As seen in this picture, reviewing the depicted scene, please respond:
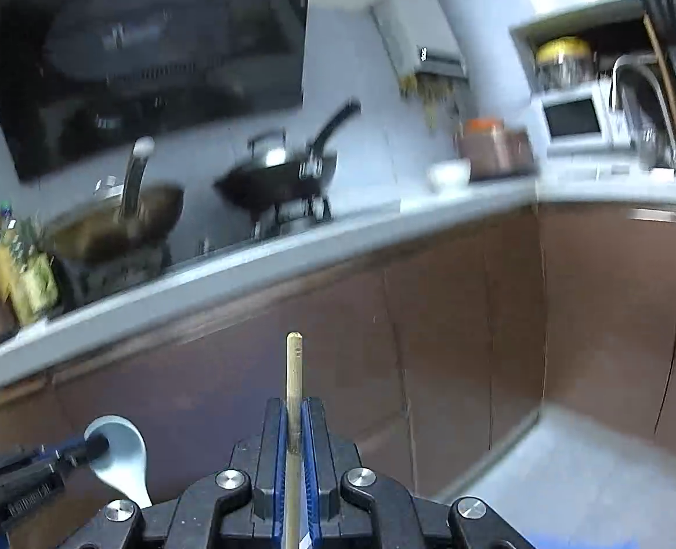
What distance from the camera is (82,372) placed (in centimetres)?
38.4

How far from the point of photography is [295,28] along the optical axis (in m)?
0.864

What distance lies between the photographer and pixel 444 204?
26.93 inches

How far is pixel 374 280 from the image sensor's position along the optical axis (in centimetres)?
62.1

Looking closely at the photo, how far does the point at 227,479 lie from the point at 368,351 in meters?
0.569

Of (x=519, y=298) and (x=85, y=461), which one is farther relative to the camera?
(x=519, y=298)

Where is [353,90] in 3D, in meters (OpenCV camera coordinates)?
(0.078, -0.710, 1.244)

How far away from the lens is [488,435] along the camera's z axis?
88.2 centimetres

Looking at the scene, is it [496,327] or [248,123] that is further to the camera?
[248,123]

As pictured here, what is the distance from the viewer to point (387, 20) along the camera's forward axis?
121.9 cm

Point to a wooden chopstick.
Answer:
[293, 379]

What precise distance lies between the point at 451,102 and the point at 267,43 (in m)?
0.975

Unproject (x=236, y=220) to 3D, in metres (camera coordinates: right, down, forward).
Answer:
(-0.307, -0.172, 1.060)

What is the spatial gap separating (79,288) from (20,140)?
1.516 ft

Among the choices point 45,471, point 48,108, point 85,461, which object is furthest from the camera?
point 48,108

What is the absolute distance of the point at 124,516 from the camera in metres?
0.051

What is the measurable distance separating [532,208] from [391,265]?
0.563 meters

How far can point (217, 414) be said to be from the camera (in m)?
0.490
